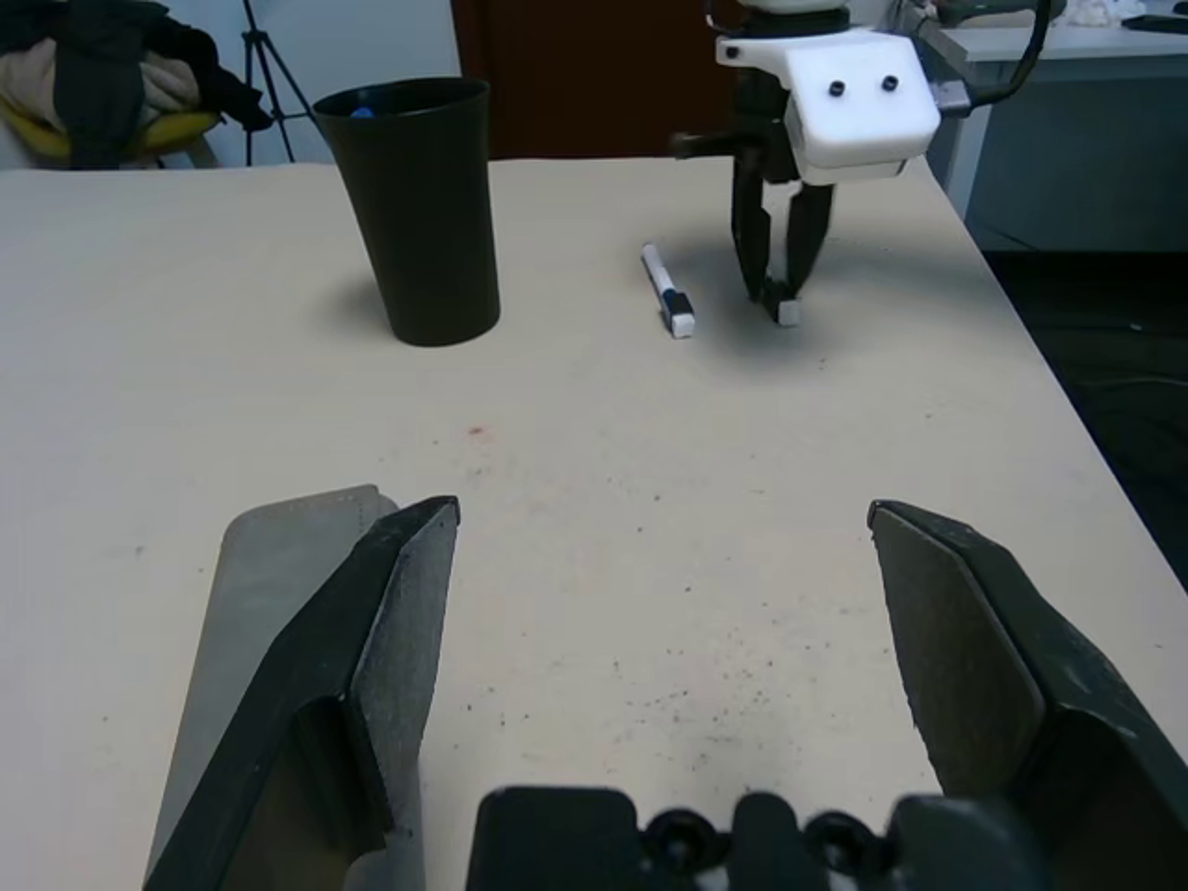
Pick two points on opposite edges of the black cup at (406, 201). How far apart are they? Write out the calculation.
Physical span ~ 13.3 cm
Edge pixels: (400, 82), (414, 343)
Apparent span = sqrt((414 - 400)**2 + (343 - 82)**2) = 261 px
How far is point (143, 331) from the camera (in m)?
0.416
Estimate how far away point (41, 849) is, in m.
0.180
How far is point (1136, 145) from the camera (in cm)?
148.9
